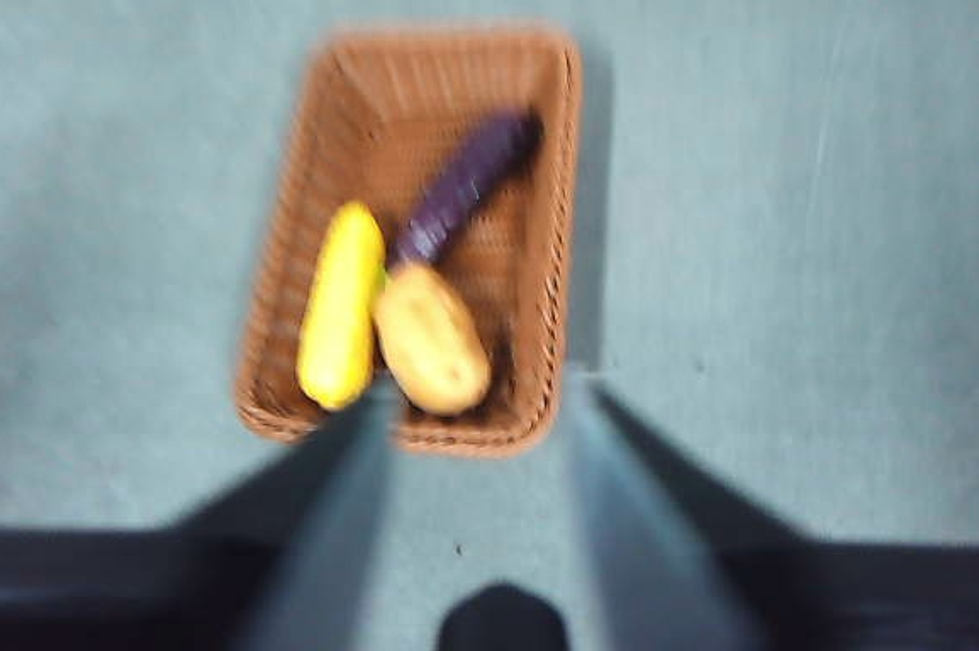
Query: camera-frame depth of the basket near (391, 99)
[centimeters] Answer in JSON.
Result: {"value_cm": 57.3}
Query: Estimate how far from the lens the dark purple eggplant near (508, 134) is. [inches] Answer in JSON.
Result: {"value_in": 20.3}
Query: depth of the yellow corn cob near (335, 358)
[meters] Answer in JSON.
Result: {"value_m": 0.460}
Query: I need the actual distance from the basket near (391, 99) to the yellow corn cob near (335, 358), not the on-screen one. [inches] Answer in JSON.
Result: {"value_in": 8.3}
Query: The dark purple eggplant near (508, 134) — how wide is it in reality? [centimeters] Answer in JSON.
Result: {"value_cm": 3.3}
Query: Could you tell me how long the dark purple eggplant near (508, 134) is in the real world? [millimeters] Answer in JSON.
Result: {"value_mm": 137}
